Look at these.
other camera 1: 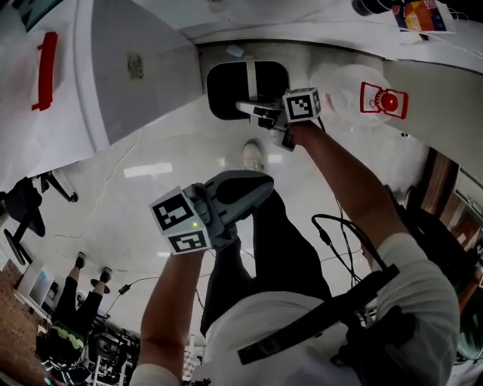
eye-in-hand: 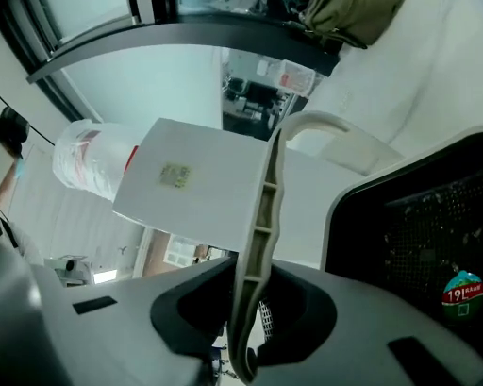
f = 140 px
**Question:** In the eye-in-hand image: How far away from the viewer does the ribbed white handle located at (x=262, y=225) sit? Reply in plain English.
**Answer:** Close to 3.7 in.

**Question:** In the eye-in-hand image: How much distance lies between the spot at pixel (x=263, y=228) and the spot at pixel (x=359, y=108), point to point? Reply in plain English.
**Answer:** The distance is about 13.3 in.

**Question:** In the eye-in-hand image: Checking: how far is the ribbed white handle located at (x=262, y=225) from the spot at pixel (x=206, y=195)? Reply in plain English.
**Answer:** Roughly 8.5 in.

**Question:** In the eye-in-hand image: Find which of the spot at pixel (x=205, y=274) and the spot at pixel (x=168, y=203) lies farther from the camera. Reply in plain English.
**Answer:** The spot at pixel (x=168, y=203) sits farther back.

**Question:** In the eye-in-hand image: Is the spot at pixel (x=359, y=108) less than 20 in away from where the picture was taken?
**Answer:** Yes.

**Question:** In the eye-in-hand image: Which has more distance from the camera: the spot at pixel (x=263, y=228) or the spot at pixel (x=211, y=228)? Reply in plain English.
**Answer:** the spot at pixel (x=211, y=228)

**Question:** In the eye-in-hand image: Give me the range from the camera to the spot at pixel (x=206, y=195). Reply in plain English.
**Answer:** Somewhere near 11.5 in.

